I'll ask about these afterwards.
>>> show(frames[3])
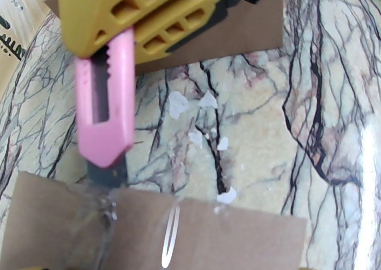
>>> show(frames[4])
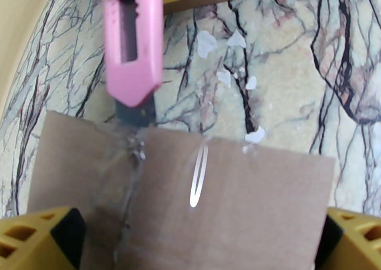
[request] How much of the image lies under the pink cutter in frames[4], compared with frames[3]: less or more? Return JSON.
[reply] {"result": "more"}
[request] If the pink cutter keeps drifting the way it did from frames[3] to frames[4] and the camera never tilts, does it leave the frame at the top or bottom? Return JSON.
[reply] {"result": "top"}
